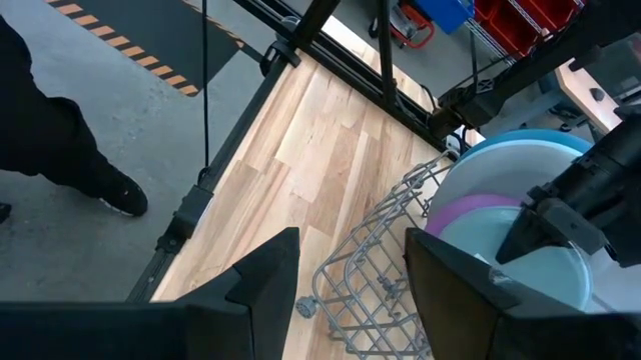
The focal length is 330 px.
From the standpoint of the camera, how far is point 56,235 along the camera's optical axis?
908mm

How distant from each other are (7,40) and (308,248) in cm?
55.7

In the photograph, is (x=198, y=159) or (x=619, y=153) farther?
(x=198, y=159)

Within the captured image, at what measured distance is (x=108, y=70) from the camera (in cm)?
119.5

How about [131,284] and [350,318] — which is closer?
[350,318]

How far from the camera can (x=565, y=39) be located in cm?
48.7

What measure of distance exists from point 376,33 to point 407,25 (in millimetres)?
312

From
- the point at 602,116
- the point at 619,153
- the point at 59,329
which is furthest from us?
the point at 602,116

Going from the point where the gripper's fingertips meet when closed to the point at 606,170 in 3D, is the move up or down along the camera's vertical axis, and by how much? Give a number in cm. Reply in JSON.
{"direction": "up", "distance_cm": 3.0}

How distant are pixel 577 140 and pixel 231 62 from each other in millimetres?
1433

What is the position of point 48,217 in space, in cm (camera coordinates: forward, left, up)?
(91.5, 78.5, -10.2)

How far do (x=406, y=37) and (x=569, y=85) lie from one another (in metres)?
1.138

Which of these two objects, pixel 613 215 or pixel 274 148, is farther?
pixel 274 148

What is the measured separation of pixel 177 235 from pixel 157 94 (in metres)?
1.091

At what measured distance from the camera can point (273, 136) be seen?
19.90 inches

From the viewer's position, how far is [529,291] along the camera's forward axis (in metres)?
0.064

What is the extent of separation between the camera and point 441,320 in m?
0.079

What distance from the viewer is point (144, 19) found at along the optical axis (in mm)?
1347

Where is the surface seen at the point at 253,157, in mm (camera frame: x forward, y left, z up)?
(469, 99, 35)

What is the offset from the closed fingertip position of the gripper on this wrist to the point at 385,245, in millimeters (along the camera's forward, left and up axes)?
(418, -92, -86)

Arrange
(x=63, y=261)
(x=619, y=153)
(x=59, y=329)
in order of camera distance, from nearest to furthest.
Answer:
1. (x=59, y=329)
2. (x=619, y=153)
3. (x=63, y=261)

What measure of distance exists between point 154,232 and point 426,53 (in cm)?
252.9

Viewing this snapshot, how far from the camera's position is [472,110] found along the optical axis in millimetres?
626

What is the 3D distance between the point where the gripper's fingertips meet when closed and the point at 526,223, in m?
0.326

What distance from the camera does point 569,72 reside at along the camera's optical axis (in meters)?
1.961

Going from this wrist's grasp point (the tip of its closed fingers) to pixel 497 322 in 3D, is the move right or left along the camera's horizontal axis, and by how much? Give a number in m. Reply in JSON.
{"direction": "right", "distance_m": 0.022}

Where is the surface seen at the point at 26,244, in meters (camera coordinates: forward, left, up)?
(0.864, 0.800, -0.170)
